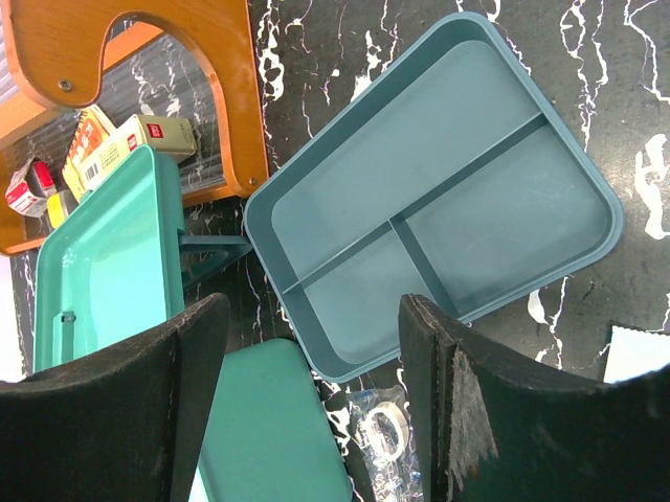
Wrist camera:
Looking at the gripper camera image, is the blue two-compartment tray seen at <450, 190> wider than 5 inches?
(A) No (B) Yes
B

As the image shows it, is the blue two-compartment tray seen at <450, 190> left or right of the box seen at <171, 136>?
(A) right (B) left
A

